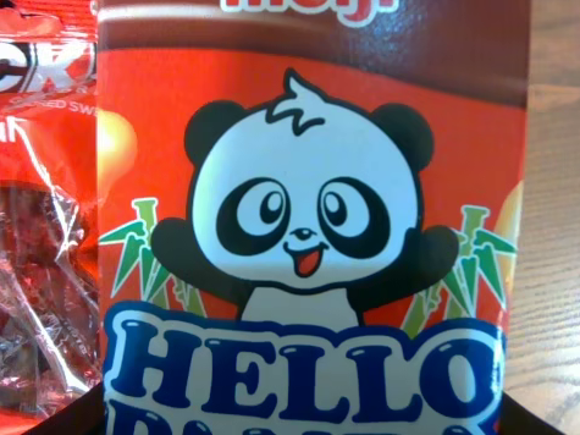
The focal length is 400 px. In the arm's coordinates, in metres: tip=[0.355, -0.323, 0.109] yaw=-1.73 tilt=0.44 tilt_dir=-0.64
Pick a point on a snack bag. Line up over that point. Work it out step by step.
Snack bag: at (310, 121)
Where the gripper would land: (244, 265)
Error right in the image ≈ -0.005 m, ignoring height (the point only appears right of the landing spot because of the viewpoint)
Error up in the image ≈ 0.049 m
Image right, in the arm's axes = (cos(yaw), sin(yaw)) = (cos(-1.73), sin(-1.73)) = (-0.159, -0.987)
Image up, in the arm's axes = (-sin(yaw), cos(yaw)) = (0.987, -0.159)
Move = error right × image right + error up × image up = -0.005 × (-0.159, -0.987) + 0.049 × (0.987, -0.159) = (0.049, -0.003) m
Goal = tip + move = (0.355, -0.323) + (0.049, -0.003) = (0.404, -0.326) m
Length of the move = √(0.049² + (-0.003)²) = 0.049 m
Lined up before the move (within 0.02 m)? 0.049 ≥ 0.02, so no
